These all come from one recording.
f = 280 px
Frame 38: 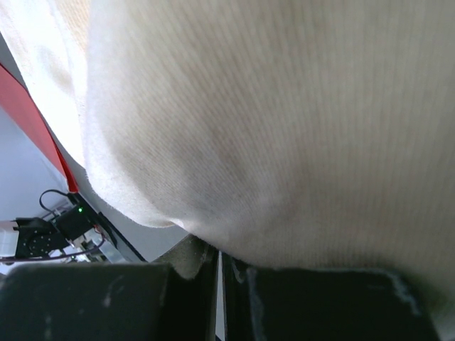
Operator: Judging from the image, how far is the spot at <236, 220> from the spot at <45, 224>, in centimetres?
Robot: 63.4
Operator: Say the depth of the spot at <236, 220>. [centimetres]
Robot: 6.9
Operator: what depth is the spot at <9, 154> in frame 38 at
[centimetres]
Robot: 74.1
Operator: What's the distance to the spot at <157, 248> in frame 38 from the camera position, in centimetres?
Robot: 34.4
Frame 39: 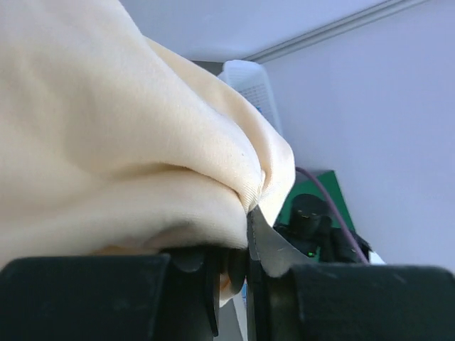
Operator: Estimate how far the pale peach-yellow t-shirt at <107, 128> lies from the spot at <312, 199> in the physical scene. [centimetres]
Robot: 40.8
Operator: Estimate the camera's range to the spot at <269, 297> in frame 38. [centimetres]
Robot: 3.1
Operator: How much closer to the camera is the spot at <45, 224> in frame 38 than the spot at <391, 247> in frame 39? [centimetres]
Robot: 27.0
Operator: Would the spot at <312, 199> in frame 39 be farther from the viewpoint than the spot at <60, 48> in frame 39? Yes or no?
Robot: yes
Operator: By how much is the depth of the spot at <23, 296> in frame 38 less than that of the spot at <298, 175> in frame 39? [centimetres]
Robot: 85.1
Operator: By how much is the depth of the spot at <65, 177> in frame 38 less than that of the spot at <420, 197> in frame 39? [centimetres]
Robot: 21.7
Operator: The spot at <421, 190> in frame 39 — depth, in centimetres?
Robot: 75.5
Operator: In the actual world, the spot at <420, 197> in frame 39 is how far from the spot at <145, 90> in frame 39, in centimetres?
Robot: 86.6
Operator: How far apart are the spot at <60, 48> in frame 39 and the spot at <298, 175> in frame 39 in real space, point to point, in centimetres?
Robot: 82.4
